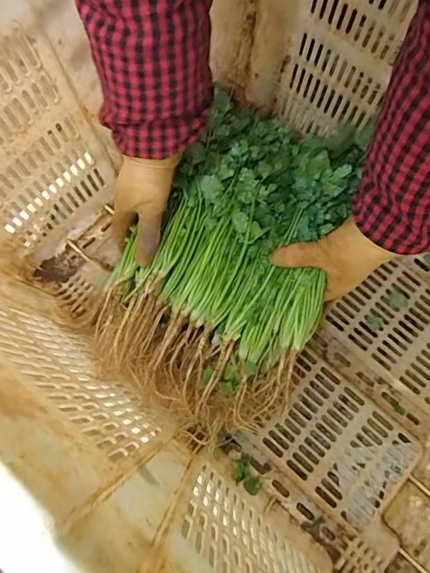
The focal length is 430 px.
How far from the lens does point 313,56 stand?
48.2 centimetres

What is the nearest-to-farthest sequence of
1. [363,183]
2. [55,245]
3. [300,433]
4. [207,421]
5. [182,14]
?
[182,14], [363,183], [207,421], [300,433], [55,245]

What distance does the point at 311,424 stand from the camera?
1.652 feet

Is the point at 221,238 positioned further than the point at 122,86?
Yes

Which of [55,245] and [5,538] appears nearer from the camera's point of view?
[5,538]

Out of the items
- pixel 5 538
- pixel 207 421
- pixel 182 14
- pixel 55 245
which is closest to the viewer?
pixel 5 538

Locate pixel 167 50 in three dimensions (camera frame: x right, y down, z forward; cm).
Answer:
(-3.7, -18.4, 33.4)

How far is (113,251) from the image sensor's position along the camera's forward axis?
560 mm

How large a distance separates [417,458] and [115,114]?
1.612 feet

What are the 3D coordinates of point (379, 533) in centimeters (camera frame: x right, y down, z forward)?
(18.1, 27.1, 46.9)

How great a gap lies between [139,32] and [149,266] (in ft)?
0.689

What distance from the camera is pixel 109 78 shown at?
0.357m

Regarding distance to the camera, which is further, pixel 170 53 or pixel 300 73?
pixel 300 73

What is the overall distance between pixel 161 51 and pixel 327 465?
1.476 ft

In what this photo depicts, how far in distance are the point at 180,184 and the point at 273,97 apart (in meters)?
0.213

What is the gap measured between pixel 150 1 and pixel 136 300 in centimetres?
25.9

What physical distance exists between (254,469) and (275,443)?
0.037 m

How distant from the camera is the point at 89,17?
33.6 cm

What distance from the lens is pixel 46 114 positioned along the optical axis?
0.417 metres

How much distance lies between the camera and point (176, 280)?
18.30 inches

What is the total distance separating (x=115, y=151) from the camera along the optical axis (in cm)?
53.9

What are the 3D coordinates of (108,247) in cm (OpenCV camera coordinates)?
(-14.0, -5.1, 56.2)

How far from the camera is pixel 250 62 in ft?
1.801
